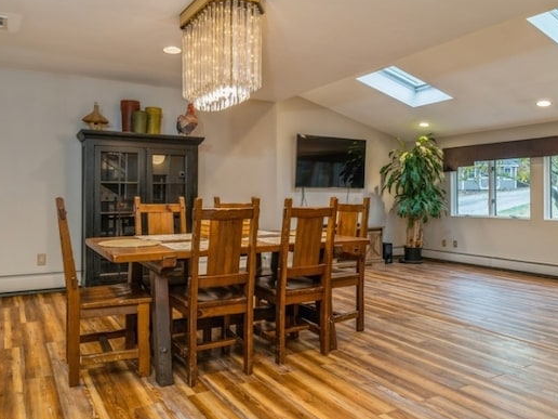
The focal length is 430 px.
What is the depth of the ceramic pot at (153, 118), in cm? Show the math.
Edge pixels: (153, 106), (153, 134)
Physical span ≈ 31.1 cm
Apparent span = 134 - 106 = 28 px
Depth = focal length · physical span / apparent span = 430 · 31.1 / 28 = 477.6 cm
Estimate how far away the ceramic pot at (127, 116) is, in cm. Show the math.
Edge pixels: (129, 99), (129, 132)
Physical span ≈ 36.1 cm
Apparent span = 132 - 99 = 33 px
Depth = focal length · physical span / apparent span = 430 · 36.1 / 33 = 470.4 cm
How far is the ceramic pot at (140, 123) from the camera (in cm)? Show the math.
Edge pixels: (139, 110), (139, 133)
Physical span ≈ 25.7 cm
Apparent span = 133 - 110 = 23 px
Depth = focal length · physical span / apparent span = 430 · 25.7 / 23 = 480.5 cm
